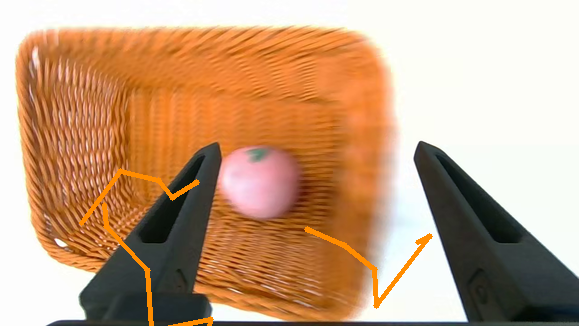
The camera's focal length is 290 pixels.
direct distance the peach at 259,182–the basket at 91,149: 18.4 centimeters
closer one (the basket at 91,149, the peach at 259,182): The peach
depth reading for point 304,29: 19.2 centimeters
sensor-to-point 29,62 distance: 24.3 centimeters
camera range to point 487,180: 24.3 centimeters
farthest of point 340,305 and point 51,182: Point 51,182
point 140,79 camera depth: 29.1 centimeters
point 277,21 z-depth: 27.7 centimeters
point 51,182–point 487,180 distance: 38.2 centimeters
